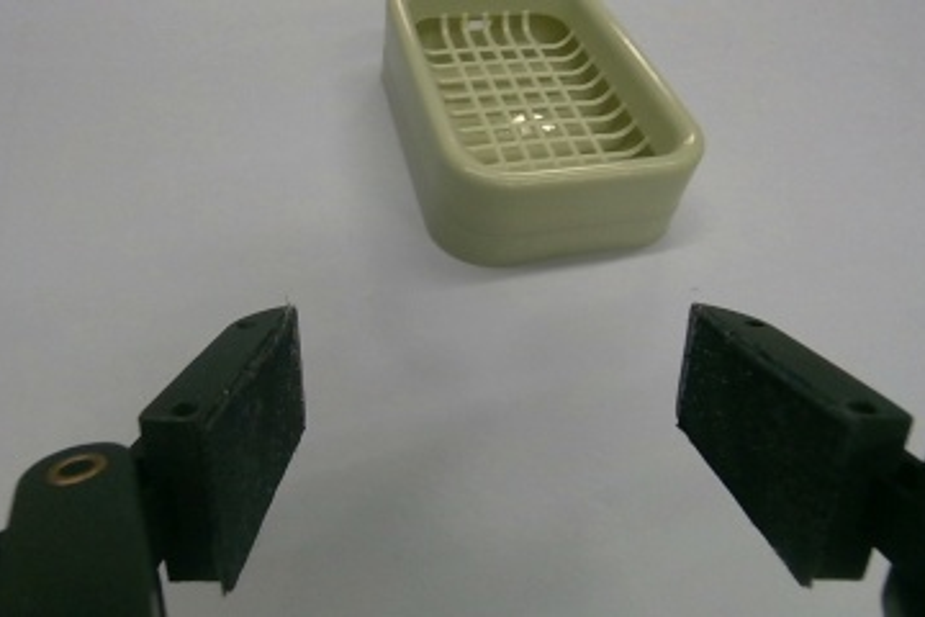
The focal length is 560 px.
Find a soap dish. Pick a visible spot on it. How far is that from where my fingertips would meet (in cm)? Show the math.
Where the fingertips would meet: pixel (485, 340), depth ~ 11.2 cm
Soap dish: pixel (548, 134), depth ~ 19.5 cm
Forward = object depth - fingertip depth = 19.5 - 11.2 = 8.3 cm
Right of the fingertips ~ 3.0 cm
Down from the fingertips ~ -6.7 cm
Total distance = sqrt(forward**2 + right**2 + down**2) = sqrt(8.3**2 + 3.0**2 + (-6.7)**2) = 11.1 cm
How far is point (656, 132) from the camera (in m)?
0.178
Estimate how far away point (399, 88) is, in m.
0.198
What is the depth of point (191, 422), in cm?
6.4
